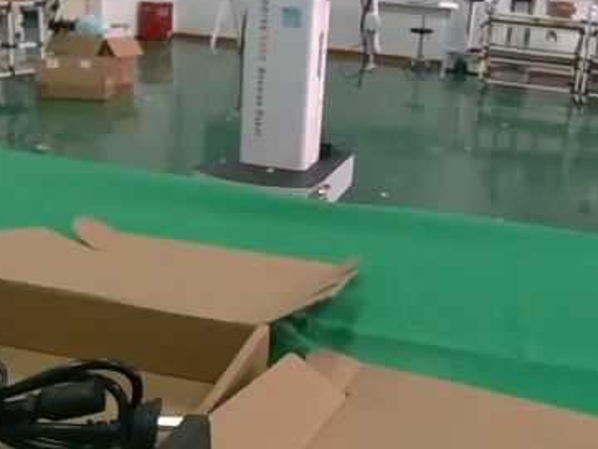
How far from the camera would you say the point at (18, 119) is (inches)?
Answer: About 172.7 inches from the camera.
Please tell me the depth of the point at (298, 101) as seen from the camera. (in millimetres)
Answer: It's about 2570 millimetres away.
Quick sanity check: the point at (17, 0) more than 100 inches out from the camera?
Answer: yes
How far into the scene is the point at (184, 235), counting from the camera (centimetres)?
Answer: It's 74.2 centimetres away.
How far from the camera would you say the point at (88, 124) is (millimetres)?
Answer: Around 4345 millimetres.
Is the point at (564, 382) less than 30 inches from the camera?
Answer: yes
